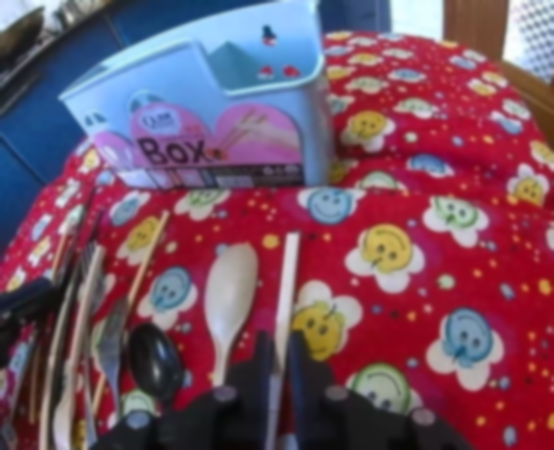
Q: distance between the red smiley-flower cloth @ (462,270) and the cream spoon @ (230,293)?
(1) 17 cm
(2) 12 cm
2
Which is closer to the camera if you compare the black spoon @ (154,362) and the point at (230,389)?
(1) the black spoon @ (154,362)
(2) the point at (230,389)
2
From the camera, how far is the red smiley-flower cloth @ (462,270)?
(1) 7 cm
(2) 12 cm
2
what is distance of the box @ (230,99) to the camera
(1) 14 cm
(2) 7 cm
1
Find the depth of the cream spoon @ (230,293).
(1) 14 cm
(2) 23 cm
1
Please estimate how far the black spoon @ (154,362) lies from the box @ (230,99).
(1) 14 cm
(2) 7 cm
1
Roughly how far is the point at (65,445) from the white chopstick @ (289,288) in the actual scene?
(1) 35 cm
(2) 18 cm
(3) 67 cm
2
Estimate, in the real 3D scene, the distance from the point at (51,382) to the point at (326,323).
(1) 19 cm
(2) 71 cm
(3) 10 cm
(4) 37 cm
1
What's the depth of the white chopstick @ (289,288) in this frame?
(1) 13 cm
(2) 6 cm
1
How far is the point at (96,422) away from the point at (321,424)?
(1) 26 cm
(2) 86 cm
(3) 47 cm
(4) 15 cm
4
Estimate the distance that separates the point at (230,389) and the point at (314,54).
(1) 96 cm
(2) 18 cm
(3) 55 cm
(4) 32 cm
2
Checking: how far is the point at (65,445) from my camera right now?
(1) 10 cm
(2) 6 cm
1
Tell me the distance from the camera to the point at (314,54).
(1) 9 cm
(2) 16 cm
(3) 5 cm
2
